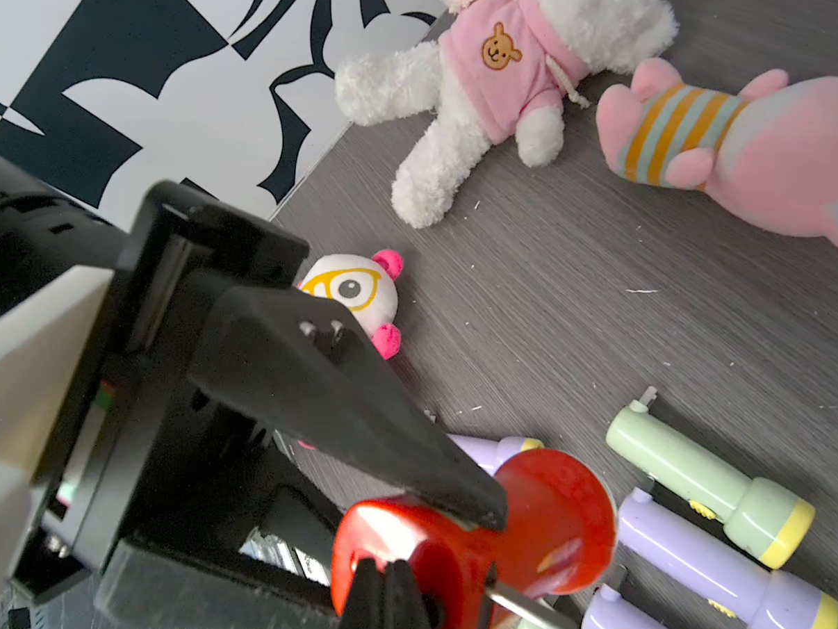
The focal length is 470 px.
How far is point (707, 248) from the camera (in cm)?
38.4
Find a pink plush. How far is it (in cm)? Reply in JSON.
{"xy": [801, 156], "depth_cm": 29.4}
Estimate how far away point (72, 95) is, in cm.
52.4
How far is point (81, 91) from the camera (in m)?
0.526
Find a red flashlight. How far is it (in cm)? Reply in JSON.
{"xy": [551, 555], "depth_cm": 12.3}
